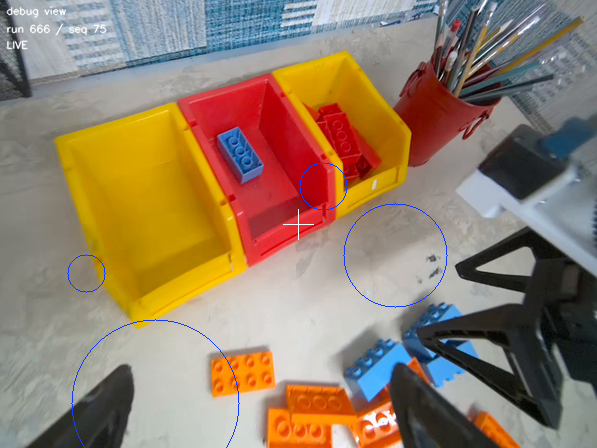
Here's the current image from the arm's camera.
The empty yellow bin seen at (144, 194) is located 27.9 cm from the end effector's fingertips.
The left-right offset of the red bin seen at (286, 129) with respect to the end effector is 3.5 cm to the right.
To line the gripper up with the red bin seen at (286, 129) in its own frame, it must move 4.1 cm up.
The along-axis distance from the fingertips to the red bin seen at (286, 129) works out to 27.3 cm.
